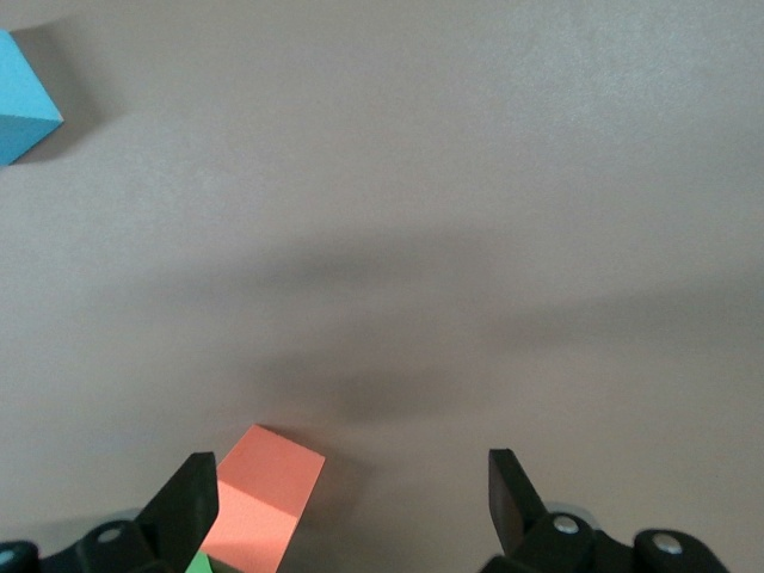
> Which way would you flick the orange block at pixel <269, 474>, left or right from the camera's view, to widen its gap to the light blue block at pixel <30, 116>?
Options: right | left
right
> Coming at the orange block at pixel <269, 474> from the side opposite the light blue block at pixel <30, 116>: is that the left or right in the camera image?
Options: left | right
right
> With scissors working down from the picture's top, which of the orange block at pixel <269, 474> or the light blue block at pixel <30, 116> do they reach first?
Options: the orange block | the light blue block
the light blue block
